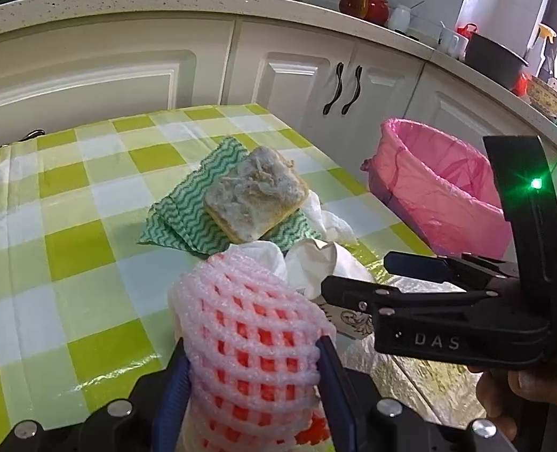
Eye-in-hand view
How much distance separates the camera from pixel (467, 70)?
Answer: It's 68.3 cm away.
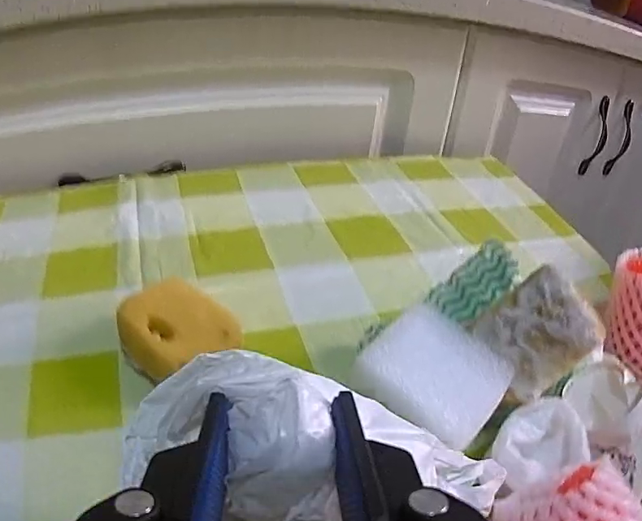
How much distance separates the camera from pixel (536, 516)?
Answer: It's 16.3 cm away.
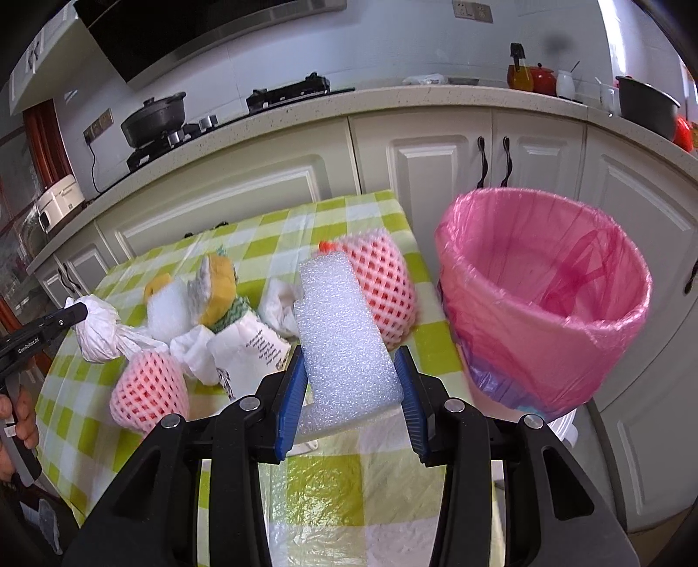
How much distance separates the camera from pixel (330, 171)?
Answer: It's 49.9 cm away.
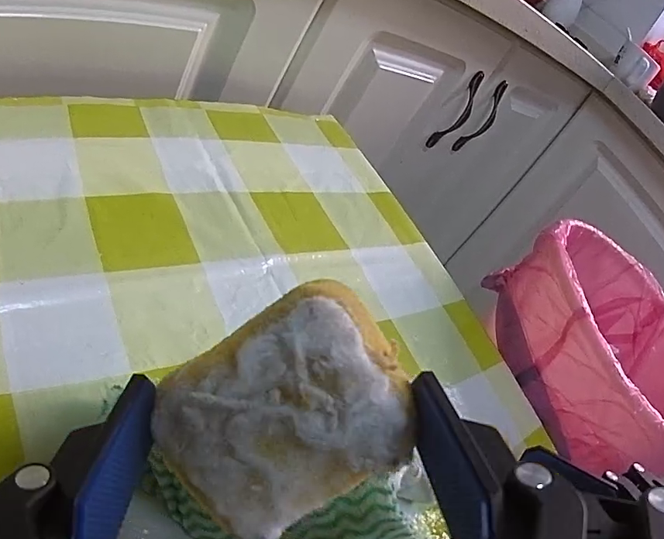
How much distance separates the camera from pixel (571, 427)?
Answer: It's 31.0 cm away.
